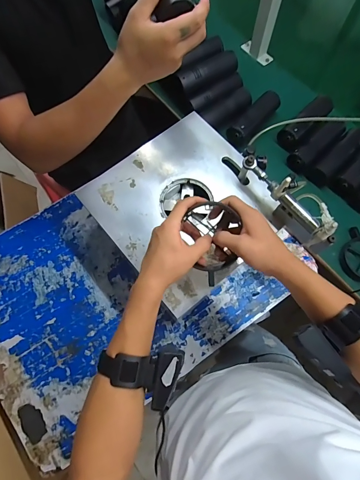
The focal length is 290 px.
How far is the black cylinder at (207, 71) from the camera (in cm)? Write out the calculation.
Edges: (182, 86), (237, 60)
Real size ≈ 15.6 cm
Apparent size = sqrt((237 - 182)^2 + (86 - 60)^2) = 61 px
Distance = focal length * real size / apparent size = 290 * 15.6 / 61 = 74.2 cm
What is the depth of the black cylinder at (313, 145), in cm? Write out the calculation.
Edges: (290, 169), (342, 122)
Real size ≈ 17.1 cm
Apparent size = sqrt((342 - 290)^2 + (169 - 122)^2) = 70 px
Distance = focal length * real size / apparent size = 290 * 17.1 / 70 = 70.8 cm
